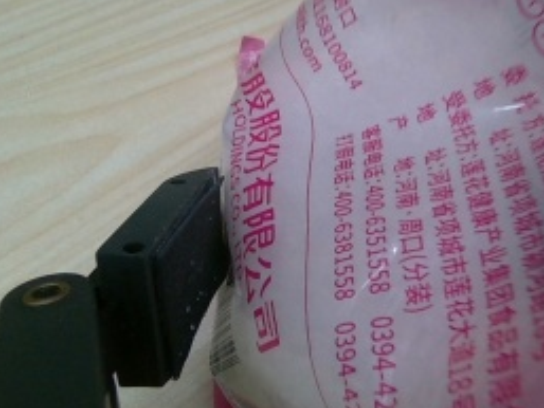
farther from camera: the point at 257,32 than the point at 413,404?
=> yep
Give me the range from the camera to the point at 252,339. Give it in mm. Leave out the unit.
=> 80
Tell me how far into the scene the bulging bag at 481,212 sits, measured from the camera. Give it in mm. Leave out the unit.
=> 65
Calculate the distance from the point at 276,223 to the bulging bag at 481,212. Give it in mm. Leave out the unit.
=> 35
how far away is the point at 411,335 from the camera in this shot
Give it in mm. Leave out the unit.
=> 64
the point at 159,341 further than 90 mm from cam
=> nope
